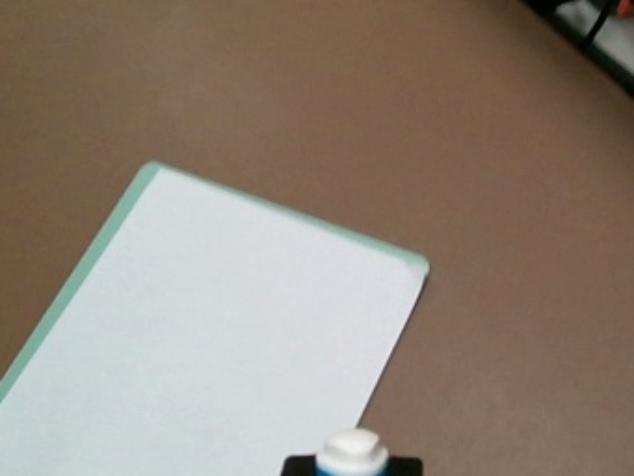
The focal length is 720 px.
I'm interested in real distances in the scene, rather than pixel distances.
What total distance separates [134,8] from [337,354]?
34.9 cm

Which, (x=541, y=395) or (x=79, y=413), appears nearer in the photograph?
(x=541, y=395)

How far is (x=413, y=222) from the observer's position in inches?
17.73

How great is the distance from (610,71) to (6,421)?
1.477ft

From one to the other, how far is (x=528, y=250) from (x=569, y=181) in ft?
0.178

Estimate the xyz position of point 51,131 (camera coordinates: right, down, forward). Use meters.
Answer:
(-0.196, -0.080, 0.562)

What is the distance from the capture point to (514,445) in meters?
0.375

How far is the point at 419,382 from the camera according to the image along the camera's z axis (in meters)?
0.404

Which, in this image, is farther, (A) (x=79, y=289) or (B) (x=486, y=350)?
(A) (x=79, y=289)

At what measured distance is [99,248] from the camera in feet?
1.644

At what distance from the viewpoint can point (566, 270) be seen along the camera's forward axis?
410mm

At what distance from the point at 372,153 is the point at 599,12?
0.644 feet

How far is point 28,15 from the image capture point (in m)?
0.629

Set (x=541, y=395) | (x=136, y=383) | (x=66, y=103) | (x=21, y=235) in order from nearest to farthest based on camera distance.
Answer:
(x=541, y=395)
(x=136, y=383)
(x=21, y=235)
(x=66, y=103)

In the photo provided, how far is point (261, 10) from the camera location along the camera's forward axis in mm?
568

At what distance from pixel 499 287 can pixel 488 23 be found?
20.6cm

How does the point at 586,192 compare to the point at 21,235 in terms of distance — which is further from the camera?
the point at 21,235

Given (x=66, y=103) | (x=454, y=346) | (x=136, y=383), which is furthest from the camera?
(x=66, y=103)

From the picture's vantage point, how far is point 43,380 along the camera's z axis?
466mm

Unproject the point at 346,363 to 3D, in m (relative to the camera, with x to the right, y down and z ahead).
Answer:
(0.018, 0.073, 0.419)

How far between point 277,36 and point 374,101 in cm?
10.2

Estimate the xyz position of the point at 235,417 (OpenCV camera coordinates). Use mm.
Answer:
(-46, 103, 422)

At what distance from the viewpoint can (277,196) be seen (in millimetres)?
485
